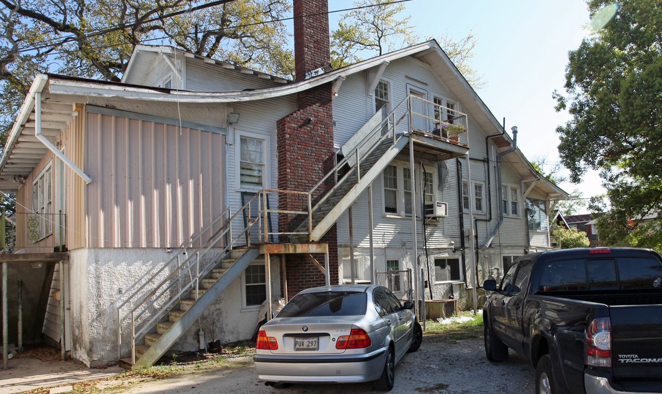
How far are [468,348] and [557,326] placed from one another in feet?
18.8

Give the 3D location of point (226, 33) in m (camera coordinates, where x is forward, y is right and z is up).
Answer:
(27.80, -5.43, 8.54)

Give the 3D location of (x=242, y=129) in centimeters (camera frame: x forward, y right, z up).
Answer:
(1279, -211, 162)

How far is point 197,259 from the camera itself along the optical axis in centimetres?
1107

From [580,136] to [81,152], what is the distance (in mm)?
13179

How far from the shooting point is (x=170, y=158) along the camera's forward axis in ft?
37.6

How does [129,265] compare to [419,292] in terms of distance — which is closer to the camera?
[129,265]

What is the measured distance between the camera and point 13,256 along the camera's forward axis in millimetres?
10479

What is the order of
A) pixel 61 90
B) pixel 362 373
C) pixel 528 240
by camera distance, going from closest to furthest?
pixel 362 373 < pixel 61 90 < pixel 528 240

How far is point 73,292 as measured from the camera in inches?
426

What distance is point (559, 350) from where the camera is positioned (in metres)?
4.99

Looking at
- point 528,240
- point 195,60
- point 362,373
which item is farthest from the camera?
point 528,240

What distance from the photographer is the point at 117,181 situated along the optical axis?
10635 millimetres

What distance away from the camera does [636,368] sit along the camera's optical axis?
4.32m

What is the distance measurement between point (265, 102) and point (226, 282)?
4758mm

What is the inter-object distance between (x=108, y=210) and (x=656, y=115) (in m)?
12.9

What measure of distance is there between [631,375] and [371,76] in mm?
12833

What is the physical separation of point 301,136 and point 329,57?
2.79 m

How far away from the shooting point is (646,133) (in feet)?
44.8

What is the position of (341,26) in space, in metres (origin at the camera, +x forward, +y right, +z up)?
(32.63, 0.65, 10.41)

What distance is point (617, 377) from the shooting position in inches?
170

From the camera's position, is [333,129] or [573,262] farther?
[333,129]

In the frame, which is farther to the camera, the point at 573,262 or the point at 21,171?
the point at 21,171
